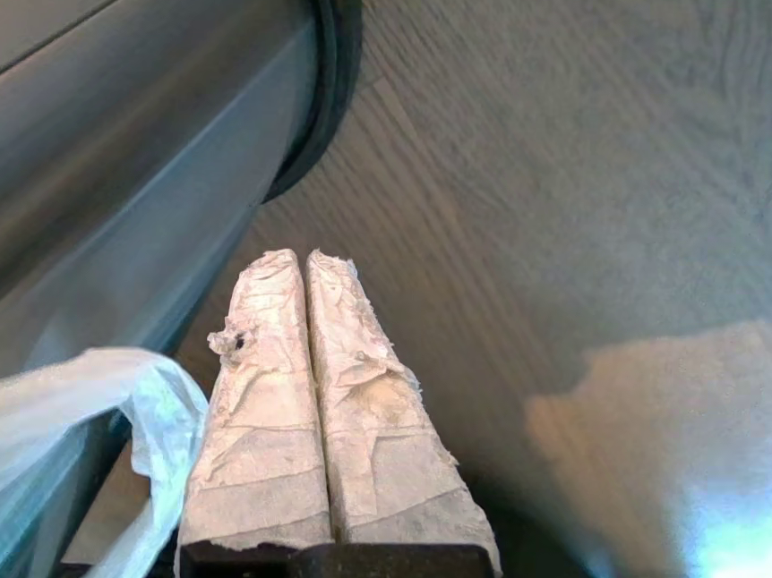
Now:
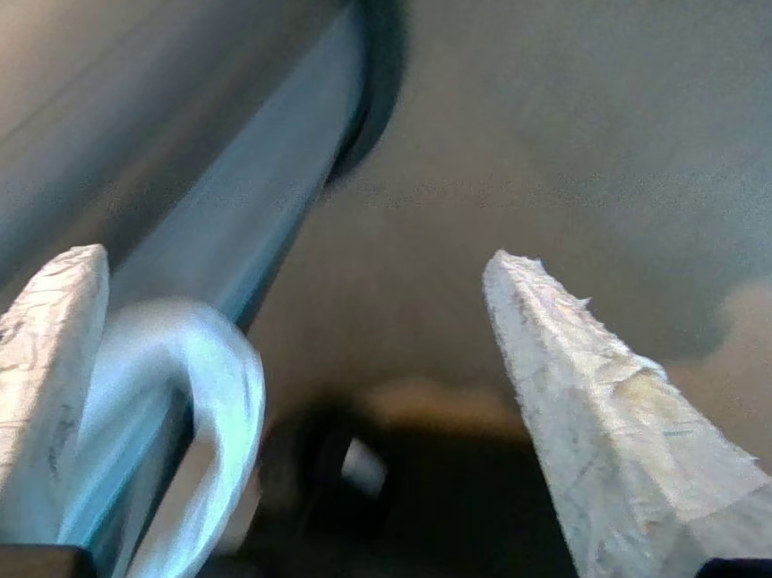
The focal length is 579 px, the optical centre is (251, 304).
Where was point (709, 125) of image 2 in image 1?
[609, 196]
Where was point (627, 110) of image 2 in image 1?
[543, 172]
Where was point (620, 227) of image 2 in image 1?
[522, 278]
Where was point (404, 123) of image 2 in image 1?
[339, 153]
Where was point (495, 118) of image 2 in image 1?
[426, 161]
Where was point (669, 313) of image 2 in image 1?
[552, 360]
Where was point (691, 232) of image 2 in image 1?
[581, 289]
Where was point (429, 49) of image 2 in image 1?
[374, 85]
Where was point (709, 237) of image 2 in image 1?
[595, 296]
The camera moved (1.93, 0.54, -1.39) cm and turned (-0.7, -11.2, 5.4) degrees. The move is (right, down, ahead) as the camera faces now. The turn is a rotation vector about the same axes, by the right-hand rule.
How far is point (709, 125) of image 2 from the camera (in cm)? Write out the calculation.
In image 1: (609, 196)
Lens distortion: small
With the camera's turn undone = (609, 196) rotated by (0.7, 11.2, -5.4) degrees = (776, 126)
Shift in x = 776 - 709 = 67 px
Pixels from centre = 776 - 251 = 525 px
Depth = (focal length * move right - pixels from centre * move ahead) / shift = (579 * 1.93 - 525 * (-1.39)) / 67 = (1117.47 - (-729.75)) / 67 = 1847.22 / 67 = 27.6 cm
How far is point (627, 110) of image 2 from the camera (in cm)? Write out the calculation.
In image 1: (543, 172)
Lens distortion: small
With the camera's turn undone = (543, 172) rotated by (0.7, 11.2, -5.4) degrees = (687, 110)
Shift in x = 687 - 627 = 60 px
Pixels from centre = 687 - 251 = 436 px
Depth = (focal length * move right - pixels from centre * move ahead) / shift = (579 * 1.93 - 436 * (-1.39)) / 60 = (1117.47 - (-606.04)) / 60 = 1723.51 / 60 = 28.7 cm
